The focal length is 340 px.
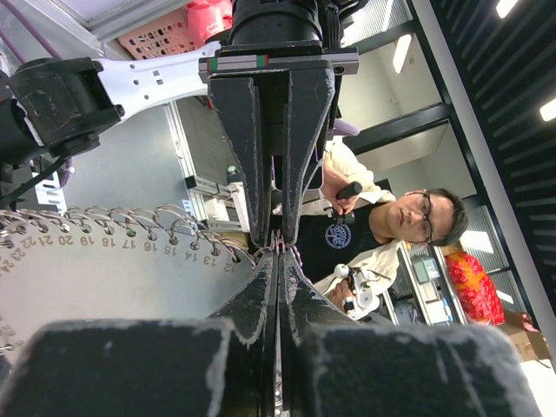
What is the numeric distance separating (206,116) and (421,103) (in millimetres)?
2215

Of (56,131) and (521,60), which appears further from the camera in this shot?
(521,60)

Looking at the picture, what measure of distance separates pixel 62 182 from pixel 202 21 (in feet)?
1.363

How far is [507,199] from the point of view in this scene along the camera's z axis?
10.226 ft

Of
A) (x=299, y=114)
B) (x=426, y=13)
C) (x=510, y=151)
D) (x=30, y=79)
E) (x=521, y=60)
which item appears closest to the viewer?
(x=299, y=114)

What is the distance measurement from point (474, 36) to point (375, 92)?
1.035 meters

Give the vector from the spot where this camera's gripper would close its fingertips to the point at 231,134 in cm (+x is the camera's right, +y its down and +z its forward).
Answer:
(-2.1, -5.3, 0.7)

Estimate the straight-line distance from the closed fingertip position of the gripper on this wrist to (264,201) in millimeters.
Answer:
23

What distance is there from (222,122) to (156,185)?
568 mm

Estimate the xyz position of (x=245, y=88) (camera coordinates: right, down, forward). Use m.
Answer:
(-0.018, -0.056, 0.159)

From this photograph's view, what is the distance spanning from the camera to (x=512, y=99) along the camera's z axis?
9.113ft

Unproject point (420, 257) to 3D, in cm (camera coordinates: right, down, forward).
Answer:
(120.9, 43.7, 297.0)

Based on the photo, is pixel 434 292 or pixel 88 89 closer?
pixel 88 89

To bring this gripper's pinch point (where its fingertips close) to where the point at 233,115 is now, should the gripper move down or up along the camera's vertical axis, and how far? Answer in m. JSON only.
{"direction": "up", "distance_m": 0.062}

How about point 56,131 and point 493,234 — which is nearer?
point 56,131

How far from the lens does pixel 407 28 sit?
3.504 m

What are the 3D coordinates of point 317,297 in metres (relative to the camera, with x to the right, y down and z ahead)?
(0.009, 0.024, 0.089)

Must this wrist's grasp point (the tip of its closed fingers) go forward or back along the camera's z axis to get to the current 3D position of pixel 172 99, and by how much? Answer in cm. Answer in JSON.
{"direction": "forward", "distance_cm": 25.9}

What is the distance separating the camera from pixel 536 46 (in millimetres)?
2420

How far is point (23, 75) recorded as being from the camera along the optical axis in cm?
30.3

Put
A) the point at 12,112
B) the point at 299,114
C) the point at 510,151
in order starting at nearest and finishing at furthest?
the point at 299,114 < the point at 12,112 < the point at 510,151

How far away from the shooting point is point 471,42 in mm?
3076

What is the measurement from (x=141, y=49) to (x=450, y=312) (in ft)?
9.733

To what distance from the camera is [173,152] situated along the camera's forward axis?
2.645ft

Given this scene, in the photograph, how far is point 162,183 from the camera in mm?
705

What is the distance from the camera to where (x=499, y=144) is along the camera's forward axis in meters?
3.110

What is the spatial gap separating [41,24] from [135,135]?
0.220m
